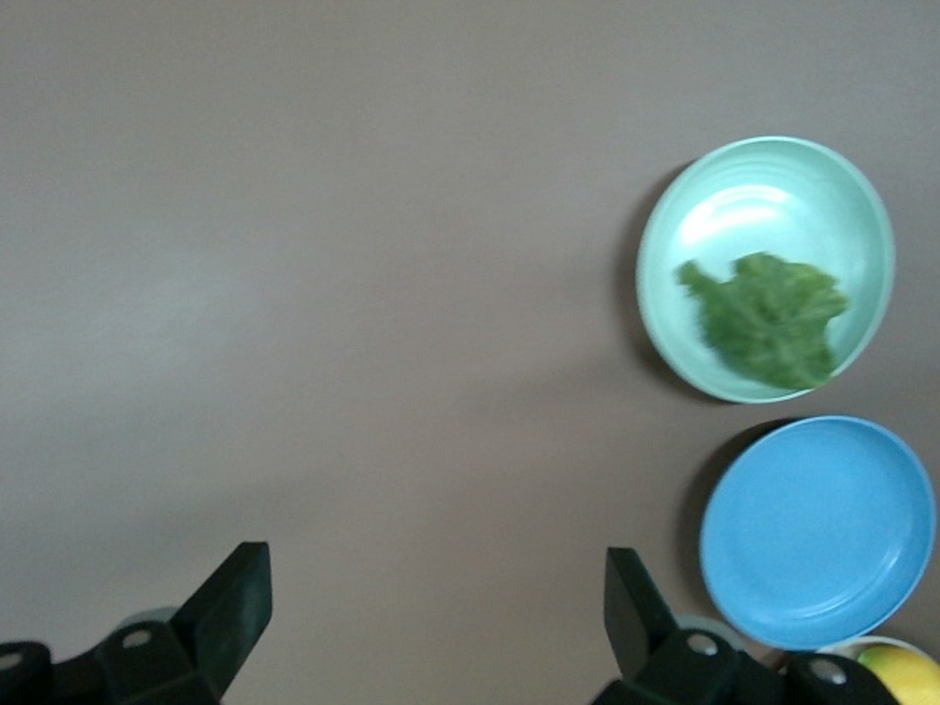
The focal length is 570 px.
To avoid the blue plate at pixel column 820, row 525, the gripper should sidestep left.
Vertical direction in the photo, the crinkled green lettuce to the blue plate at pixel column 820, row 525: down.
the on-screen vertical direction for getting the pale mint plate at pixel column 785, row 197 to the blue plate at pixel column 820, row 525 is down
